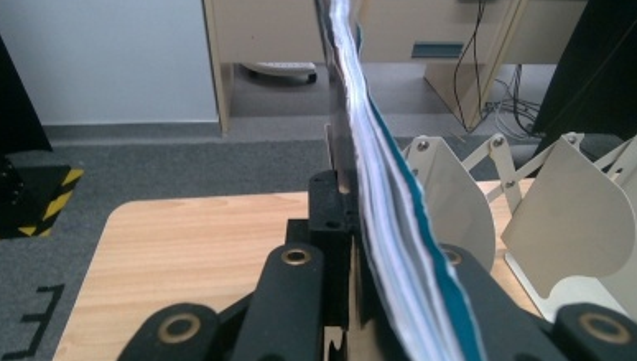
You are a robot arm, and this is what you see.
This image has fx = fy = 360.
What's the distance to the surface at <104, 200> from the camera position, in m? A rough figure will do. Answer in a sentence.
The picture puts the surface at <104, 200> at a depth of 1.3 m.
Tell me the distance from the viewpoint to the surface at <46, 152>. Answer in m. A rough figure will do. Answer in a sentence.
Measured from the camera, the surface at <46, 152> is 1.4 m away.
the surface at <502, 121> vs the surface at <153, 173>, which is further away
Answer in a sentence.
As for the surface at <502, 121> and the surface at <153, 173>, the farther away is the surface at <502, 121>.
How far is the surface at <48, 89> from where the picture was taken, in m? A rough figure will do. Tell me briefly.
The depth at the surface at <48, 89> is 1.4 m.
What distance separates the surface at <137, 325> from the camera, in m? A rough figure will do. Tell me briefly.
The surface at <137, 325> sits 0.3 m from the camera.
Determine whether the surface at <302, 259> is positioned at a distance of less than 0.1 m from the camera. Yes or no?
yes
